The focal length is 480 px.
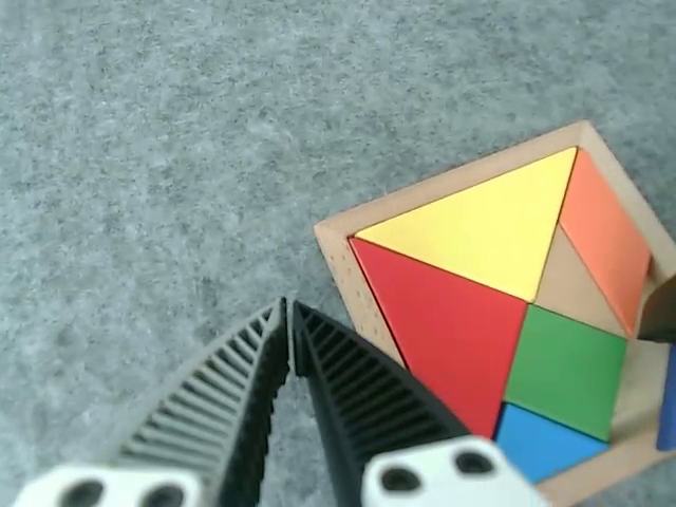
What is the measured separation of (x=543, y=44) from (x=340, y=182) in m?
0.109

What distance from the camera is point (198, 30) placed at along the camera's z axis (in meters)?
0.211

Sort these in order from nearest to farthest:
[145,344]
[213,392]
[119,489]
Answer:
[119,489]
[213,392]
[145,344]

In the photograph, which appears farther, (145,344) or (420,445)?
(145,344)

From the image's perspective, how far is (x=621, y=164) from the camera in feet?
0.634

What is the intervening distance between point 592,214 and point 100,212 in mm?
186

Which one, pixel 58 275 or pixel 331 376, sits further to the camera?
pixel 58 275

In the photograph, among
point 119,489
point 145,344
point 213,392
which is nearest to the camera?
point 119,489

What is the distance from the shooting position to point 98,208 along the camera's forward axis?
0.602 feet

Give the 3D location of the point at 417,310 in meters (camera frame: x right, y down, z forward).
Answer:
(0.032, 0.022, 0.168)

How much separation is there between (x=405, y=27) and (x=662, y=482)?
19.9cm

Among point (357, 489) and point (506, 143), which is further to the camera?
point (506, 143)

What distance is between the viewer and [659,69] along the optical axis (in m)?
0.207

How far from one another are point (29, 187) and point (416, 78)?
0.528 feet

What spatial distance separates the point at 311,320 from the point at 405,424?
4.0 centimetres

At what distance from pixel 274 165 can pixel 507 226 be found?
0.303 feet

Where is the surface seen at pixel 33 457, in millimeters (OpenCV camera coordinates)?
(-94, 67, 154)

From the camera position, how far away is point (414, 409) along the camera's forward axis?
90 mm

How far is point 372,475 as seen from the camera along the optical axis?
7.2cm

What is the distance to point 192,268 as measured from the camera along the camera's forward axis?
0.177m

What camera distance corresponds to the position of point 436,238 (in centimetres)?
17.7

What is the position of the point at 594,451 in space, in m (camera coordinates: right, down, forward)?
(0.084, 0.064, 0.152)

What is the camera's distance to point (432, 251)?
176 millimetres
